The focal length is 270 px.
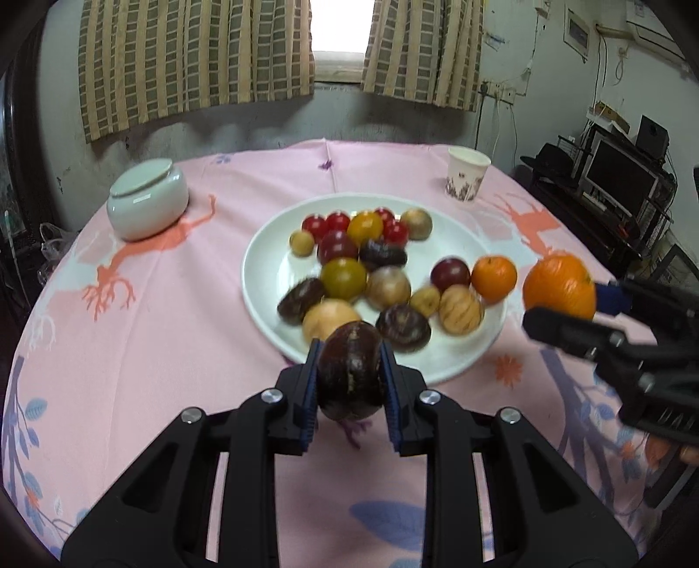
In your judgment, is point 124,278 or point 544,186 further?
point 544,186

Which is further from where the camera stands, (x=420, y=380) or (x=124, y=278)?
(x=124, y=278)

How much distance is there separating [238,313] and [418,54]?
0.91m

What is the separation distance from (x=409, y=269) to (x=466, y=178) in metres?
0.20

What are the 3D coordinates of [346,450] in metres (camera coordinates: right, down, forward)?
(-0.002, 0.119, 0.157)

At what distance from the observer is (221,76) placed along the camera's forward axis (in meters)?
0.61

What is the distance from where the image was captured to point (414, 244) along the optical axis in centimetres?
31.6

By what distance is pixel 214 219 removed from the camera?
33.3 cm

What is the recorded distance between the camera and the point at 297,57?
25.06 inches

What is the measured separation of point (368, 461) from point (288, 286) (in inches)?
6.62

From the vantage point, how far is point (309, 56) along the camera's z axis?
66.7cm

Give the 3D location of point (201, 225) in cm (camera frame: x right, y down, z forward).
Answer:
(-20.1, -7.0, 32.1)

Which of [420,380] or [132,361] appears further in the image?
[132,361]

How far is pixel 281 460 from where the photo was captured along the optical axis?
147mm

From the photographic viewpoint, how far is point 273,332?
184 millimetres

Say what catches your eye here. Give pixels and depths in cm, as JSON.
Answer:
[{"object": "orange", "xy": [558, 286], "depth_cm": 9.6}, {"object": "pink tablecloth", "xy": [184, 349], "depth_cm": 19.5}, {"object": "dark brown fruit", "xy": [350, 369], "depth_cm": 8.9}]

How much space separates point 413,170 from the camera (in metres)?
0.47

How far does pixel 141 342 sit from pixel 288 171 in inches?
13.98
